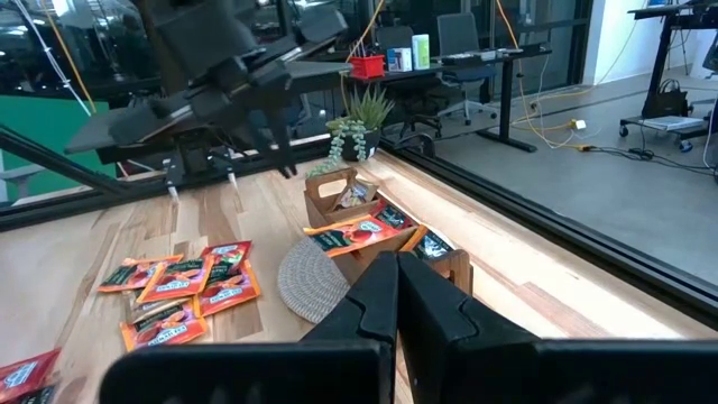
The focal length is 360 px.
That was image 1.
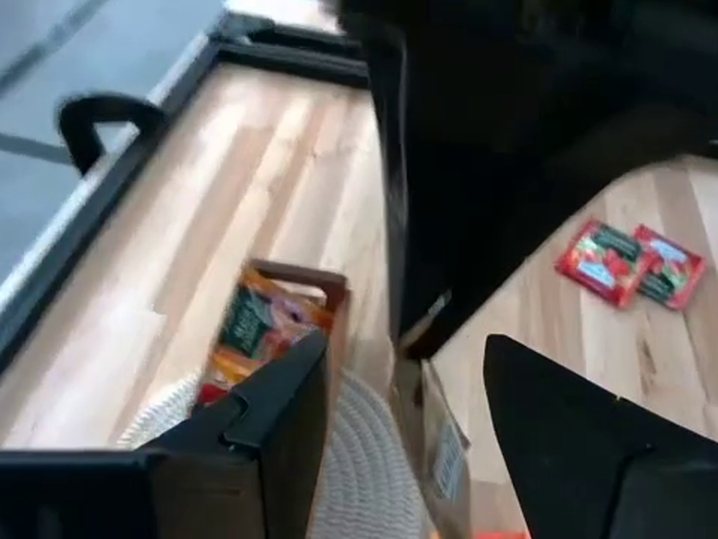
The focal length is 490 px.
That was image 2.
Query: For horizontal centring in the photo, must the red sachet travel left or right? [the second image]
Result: left
